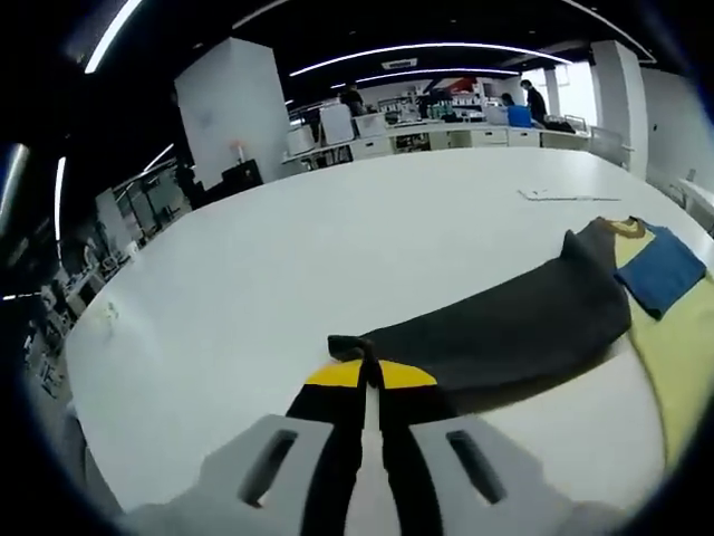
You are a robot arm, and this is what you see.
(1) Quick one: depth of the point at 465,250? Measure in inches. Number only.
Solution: 10.9
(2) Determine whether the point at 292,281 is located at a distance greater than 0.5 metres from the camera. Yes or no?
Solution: no
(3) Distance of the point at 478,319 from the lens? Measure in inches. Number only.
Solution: 7.0
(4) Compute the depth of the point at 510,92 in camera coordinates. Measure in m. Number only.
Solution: 3.735
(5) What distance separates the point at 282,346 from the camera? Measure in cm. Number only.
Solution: 21.2
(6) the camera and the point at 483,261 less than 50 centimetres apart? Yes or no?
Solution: yes
